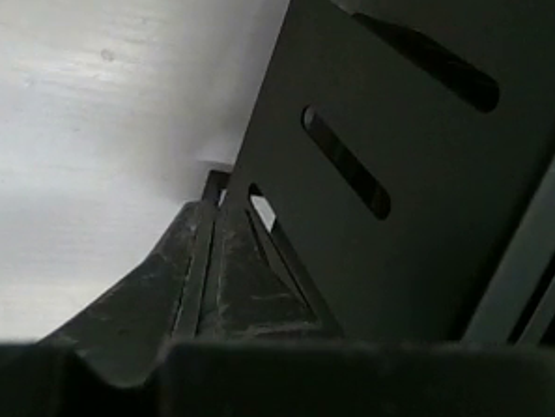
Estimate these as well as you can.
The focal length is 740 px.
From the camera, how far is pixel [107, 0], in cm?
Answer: Estimated at 20.8 cm.
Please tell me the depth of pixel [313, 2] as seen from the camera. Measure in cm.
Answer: Pixel [313, 2] sits about 19.4 cm away.
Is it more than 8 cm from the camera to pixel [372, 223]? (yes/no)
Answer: yes
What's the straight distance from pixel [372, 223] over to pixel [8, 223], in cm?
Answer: About 13.3 cm, straight-line.
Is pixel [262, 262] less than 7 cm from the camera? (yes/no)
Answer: no
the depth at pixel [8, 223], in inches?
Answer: Depth: 9.3 in.
